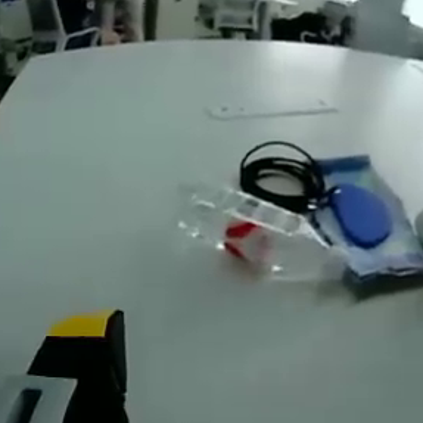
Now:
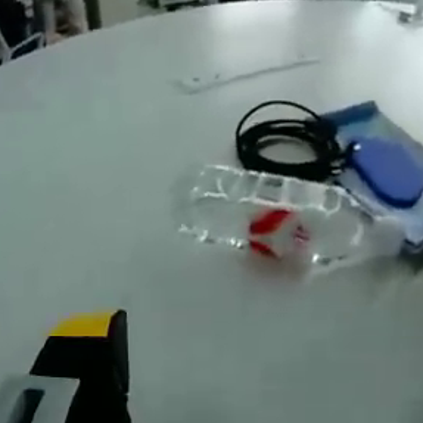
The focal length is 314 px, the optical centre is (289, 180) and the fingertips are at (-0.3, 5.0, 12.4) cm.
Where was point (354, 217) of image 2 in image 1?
[310, 243]
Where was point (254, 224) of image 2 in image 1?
[229, 232]
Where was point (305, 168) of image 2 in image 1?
[290, 200]
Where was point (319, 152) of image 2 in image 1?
[306, 190]
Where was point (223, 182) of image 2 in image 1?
[215, 195]
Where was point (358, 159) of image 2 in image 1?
[337, 201]
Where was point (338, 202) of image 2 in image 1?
[297, 228]
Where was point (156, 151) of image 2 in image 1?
[175, 163]
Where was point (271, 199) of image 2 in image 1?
[246, 215]
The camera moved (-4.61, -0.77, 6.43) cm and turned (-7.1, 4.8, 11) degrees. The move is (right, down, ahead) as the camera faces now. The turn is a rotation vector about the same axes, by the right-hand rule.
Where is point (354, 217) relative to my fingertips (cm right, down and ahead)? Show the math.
Match in image 1: (310, 243)
Lens distortion: small
Without the rotation = (310, 243) rotated by (7.1, -4.8, -11) degrees = (291, 201)
Shift in x = 291 - 354 = -63 px
Pixels from centre = 291 - 289 = 2 px
Depth = (focal length · move right - pixels from centre · move ahead) / shift = (314 · (-4.61) - 2 · 6.43) / (-63) = (-1447.54 - 12.86) / (-63) = -1460.4 / (-63) = 23.2 cm
Right of the camera = (x - centre x) · depth / focal length = (354 - 289) · 23.2 / 314 = 4.8 cm
Down from the camera = (y - centre y) · depth / focal length = (217 - 180) · 23.2 / 314 = 2.7 cm
Offset = (right, down, depth) - fingertips = (4.8, 2.7, 23.2) - (-0.3, 5.0, 12.4) = (5.1, -2.3, 10.8) cm
Between the fingers? no
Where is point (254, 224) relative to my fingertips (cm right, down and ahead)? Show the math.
Match in image 1: (229, 232)
Lens distortion: small
Without the rotation = (229, 232) rotated by (7.1, -4.8, -11) degrees = (210, 206)
Shift in x = 210 - 254 = -44 px
Pixels from centre = 210 - 289 = -79 px
Depth = (focal length · move right - pixels from centre · move ahead) / shift = (314 · (-4.61) - (-79) · 6.43) / (-44) = (-1447.54 - (-507.97)) / (-44) = -939.57 / (-44) = 21.4 cm
Right of the camera = (x - centre x) · depth / focal length = (254 - 289) · 21.4 / 314 = -2.4 cm
Down from the camera = (y - centre y) · depth / focal length = (224 - 180) · 21.4 / 314 = 3.0 cm
Offset = (right, down, depth) - fingertips = (-2.4, 3.0, 21.4) - (-0.3, 5.0, 12.4) = (-2.1, -2.0, 9.0) cm
Between the fingers? no
